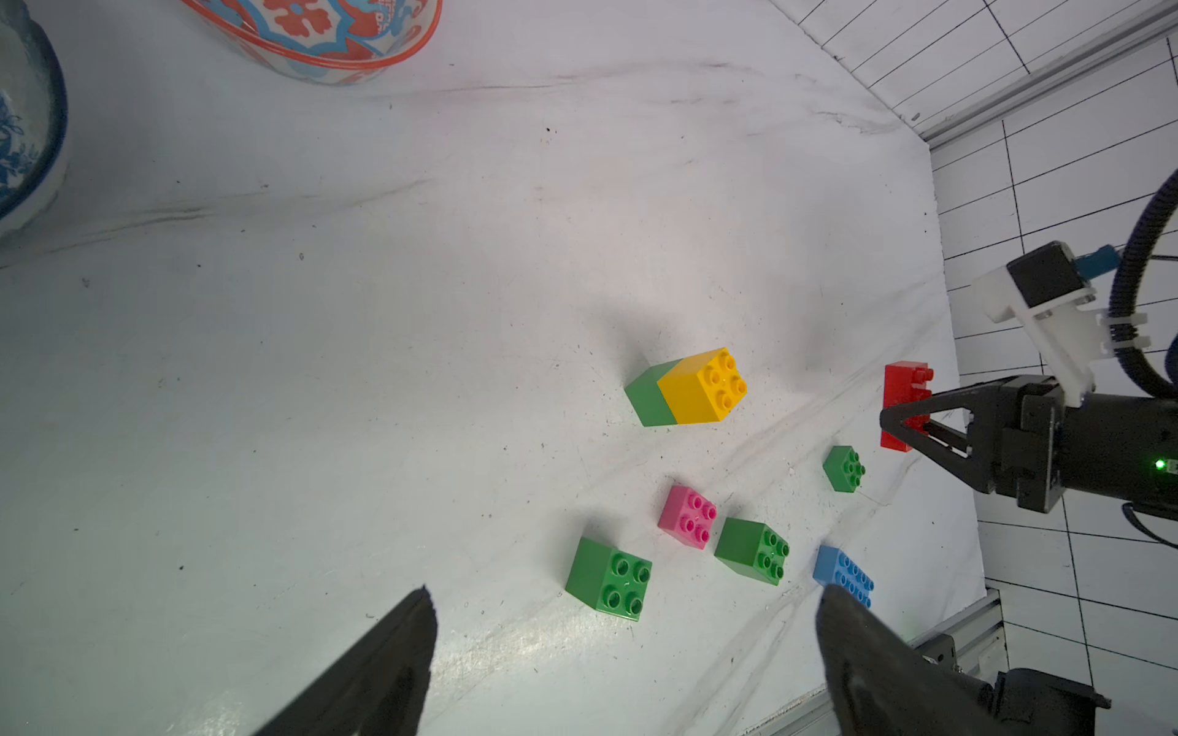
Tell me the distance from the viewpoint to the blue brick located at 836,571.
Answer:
roughly 0.382 m
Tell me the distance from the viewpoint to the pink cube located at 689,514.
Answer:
roughly 0.295 m
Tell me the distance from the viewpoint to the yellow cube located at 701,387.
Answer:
roughly 0.242 m
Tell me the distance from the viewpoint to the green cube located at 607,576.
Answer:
roughly 0.232 m
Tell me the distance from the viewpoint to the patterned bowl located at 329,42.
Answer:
roughly 0.215 m
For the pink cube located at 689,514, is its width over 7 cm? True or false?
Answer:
false
